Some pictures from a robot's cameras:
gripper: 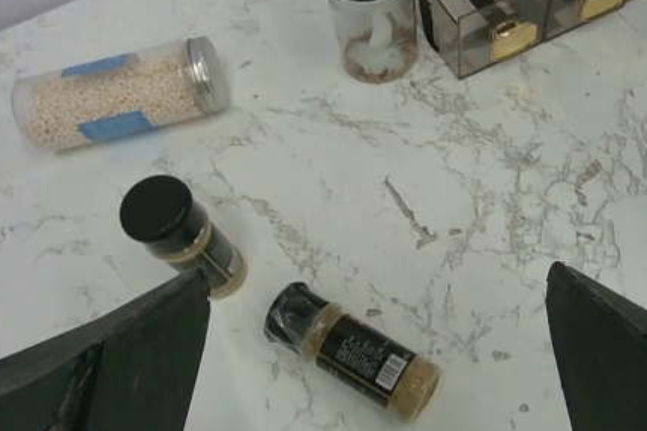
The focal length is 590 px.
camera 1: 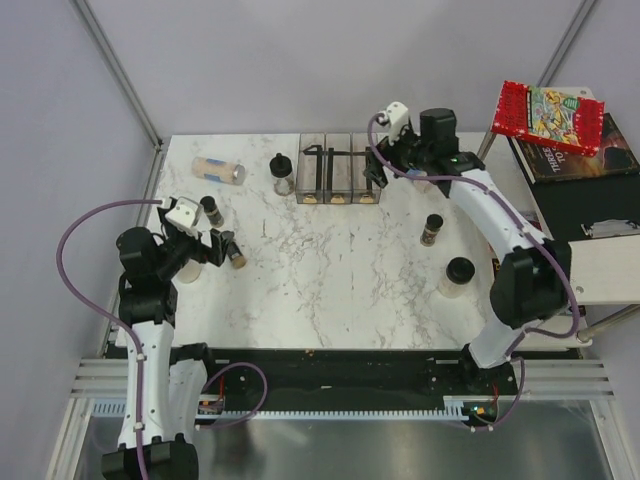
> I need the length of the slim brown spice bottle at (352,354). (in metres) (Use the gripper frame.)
Around 0.107 metres.
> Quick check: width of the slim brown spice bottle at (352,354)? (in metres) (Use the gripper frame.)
Around 0.035 metres.
